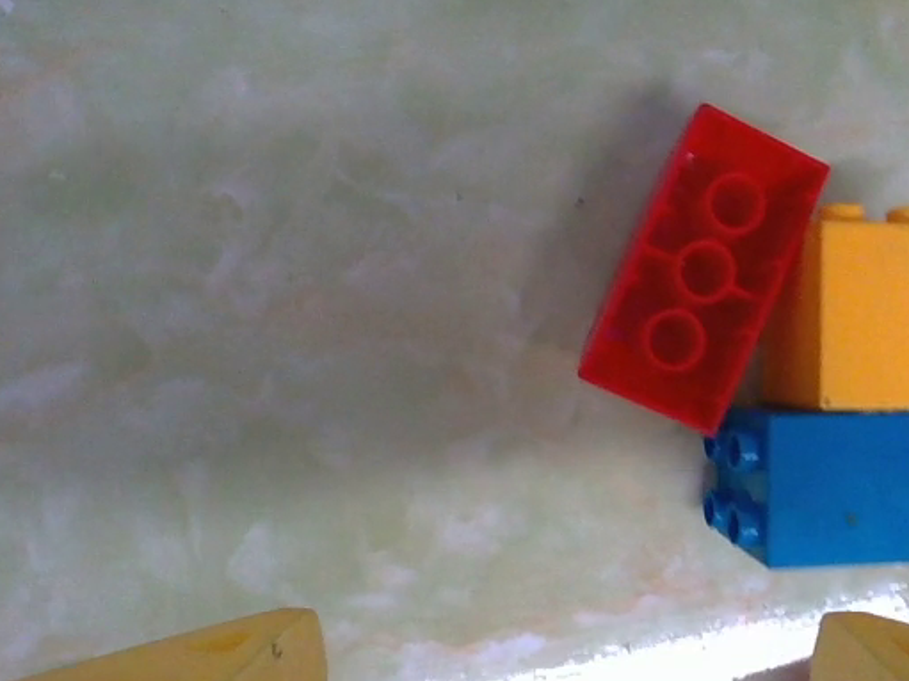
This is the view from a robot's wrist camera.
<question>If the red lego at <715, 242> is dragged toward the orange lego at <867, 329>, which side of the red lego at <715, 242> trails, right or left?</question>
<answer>left</answer>
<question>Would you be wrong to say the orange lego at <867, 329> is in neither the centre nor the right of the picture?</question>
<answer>yes</answer>
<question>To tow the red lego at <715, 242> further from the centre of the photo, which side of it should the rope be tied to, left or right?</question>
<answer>right</answer>
